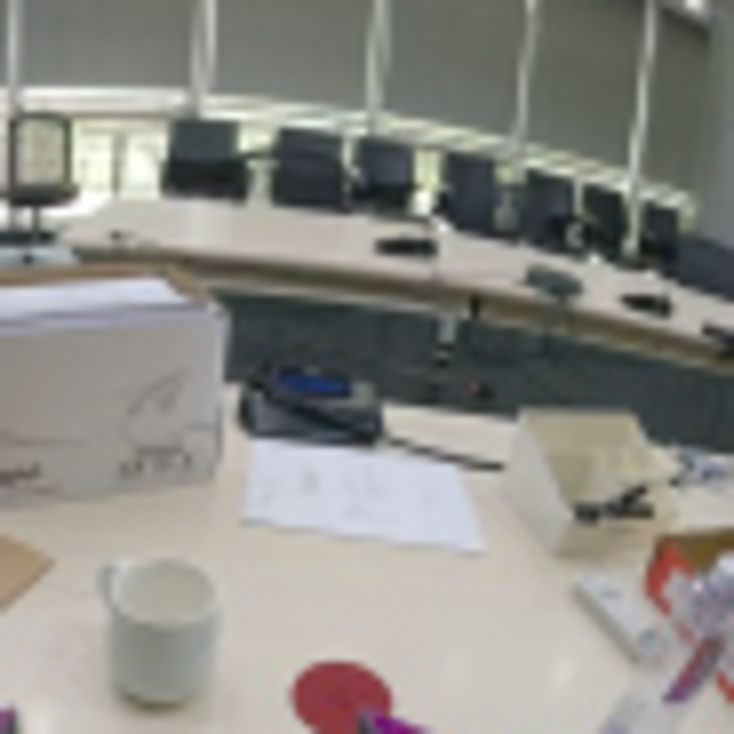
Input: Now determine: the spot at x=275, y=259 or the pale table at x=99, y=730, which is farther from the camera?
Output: The spot at x=275, y=259 is further.
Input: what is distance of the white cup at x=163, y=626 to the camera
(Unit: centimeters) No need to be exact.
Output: Roughly 46 centimeters.
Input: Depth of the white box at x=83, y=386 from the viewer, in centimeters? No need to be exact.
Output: I'd say 69 centimeters.
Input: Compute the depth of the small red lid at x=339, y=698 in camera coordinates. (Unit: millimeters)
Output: 556 millimeters.
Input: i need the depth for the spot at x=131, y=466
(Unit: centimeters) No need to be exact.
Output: Roughly 76 centimeters from the viewpoint.
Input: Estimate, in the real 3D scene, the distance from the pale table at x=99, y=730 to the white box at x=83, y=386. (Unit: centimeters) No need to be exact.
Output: Around 36 centimeters, point to point.
